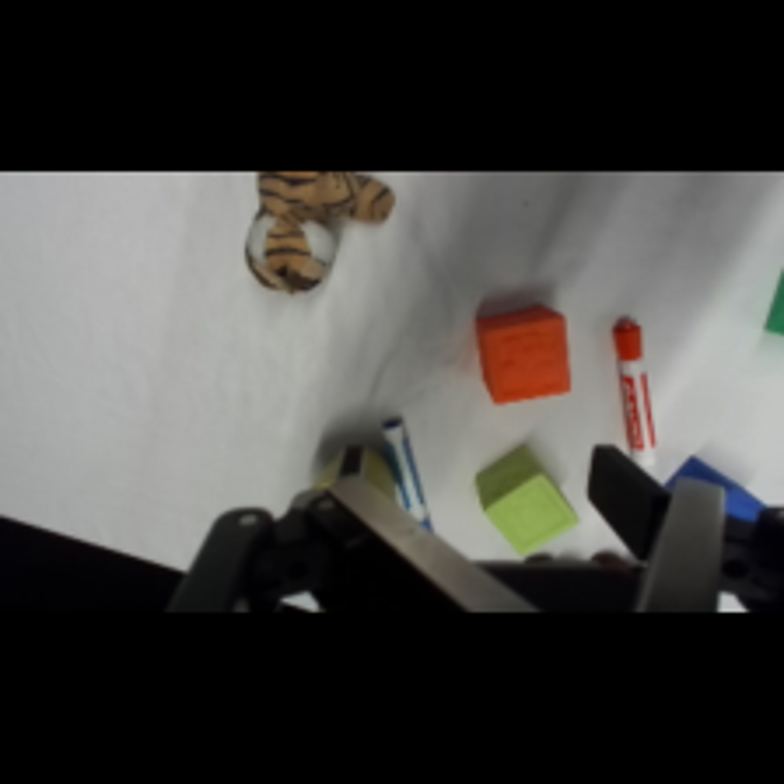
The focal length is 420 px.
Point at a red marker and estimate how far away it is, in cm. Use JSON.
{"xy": [635, 390], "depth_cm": 34.0}
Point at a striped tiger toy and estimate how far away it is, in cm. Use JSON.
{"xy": [292, 250], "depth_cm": 28.3}
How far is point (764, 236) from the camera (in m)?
0.31
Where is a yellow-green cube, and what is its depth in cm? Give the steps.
Position in the image: (519, 495)
Edge pixels: (495, 521), (551, 484)
Size in the image = sqrt((551 - 495)^2 + (521 - 484)^2) = 67 px
Real size ≈ 5.3 cm
Distance = focal length * real size / size in the image = 420 * 5.3 / 67 = 33.2 cm
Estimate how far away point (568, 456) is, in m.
0.38
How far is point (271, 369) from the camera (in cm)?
36.7
